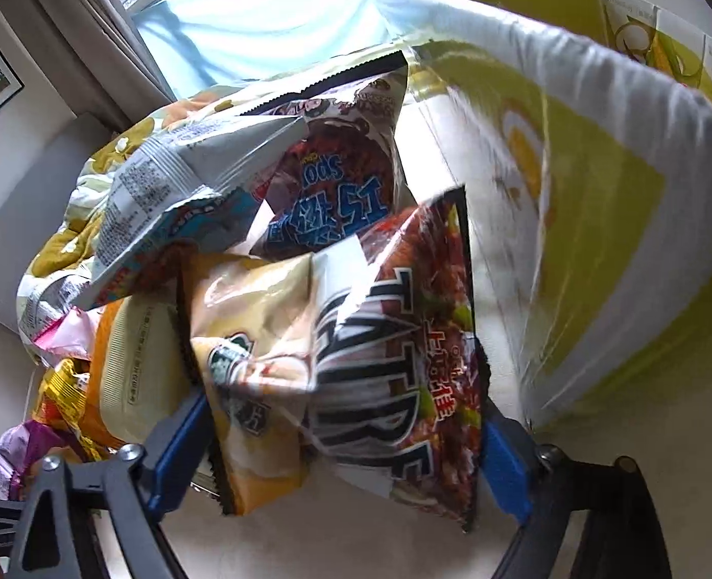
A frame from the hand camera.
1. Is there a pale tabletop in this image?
Yes.
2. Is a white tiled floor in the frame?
No.
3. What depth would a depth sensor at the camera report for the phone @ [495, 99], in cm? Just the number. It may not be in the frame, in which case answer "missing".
missing
